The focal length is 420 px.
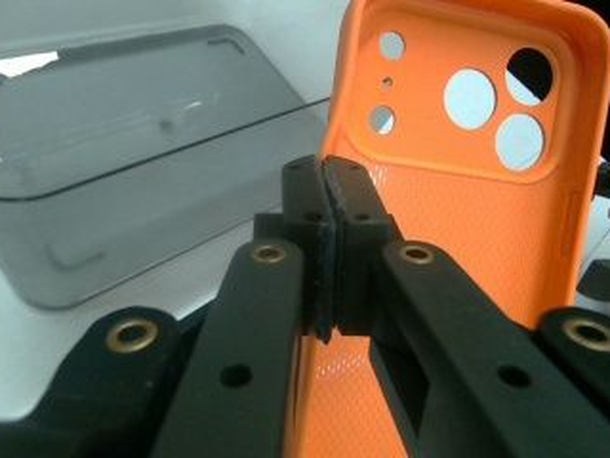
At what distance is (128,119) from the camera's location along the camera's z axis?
0.255m

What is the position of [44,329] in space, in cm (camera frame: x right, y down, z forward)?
(-11.8, 4.5, 18.2)

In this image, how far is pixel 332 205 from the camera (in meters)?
0.092

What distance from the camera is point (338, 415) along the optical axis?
0.411ft

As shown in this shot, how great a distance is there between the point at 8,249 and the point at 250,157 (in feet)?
0.308

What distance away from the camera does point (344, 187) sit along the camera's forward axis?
0.097 m

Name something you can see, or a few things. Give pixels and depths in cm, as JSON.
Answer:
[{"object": "phone case", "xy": [477, 191], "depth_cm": 15.0}]

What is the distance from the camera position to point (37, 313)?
18.4 cm

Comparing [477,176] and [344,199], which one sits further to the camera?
[477,176]

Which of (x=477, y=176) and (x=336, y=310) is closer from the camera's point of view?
(x=336, y=310)

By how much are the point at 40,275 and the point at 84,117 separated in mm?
104

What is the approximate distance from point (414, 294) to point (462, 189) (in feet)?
0.314

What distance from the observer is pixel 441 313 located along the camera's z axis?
0.061m

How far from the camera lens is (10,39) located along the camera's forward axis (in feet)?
0.831

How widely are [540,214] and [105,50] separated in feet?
0.916

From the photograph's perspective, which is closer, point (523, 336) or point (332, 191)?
point (523, 336)

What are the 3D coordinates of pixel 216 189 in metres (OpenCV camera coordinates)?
(-0.040, -0.017, 0.183)

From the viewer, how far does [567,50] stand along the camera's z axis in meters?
0.156
